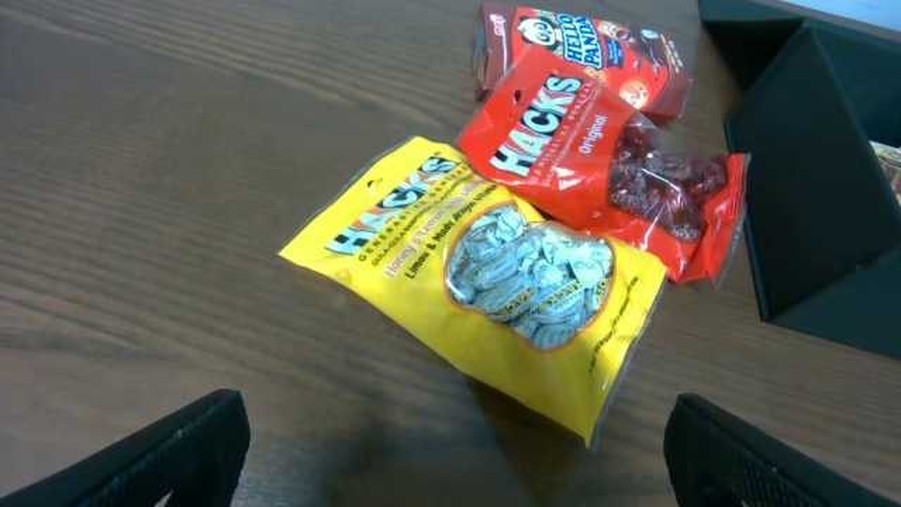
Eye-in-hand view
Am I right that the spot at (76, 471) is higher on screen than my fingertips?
No.
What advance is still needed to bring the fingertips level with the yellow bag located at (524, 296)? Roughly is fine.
The yellow bag is 4 inches ahead.
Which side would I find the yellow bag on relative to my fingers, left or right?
From what I can see, right.
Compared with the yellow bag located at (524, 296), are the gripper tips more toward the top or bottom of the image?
The gripper tips are nearer the bottom of the image than the yellow bag located at (524, 296).
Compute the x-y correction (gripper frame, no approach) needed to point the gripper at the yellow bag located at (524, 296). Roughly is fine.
Move the gripper 1 inch to the right and 1 inch down.
